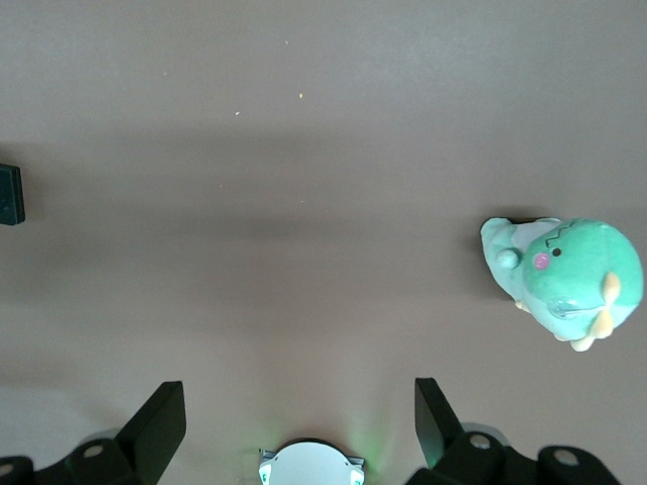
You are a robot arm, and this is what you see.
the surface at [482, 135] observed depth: 48.0 cm.
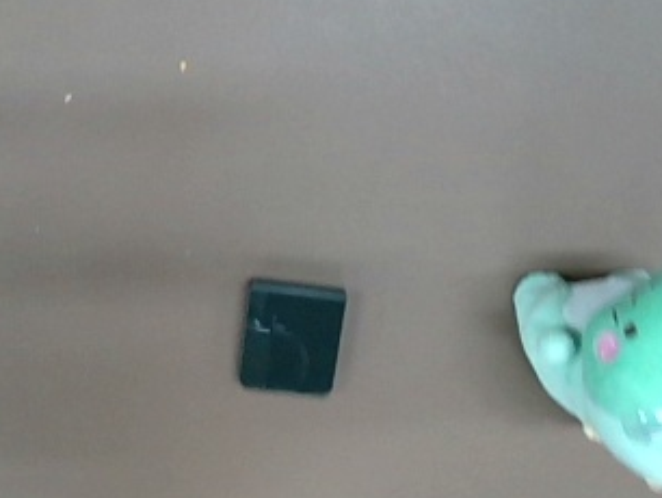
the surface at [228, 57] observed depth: 57.4 cm.
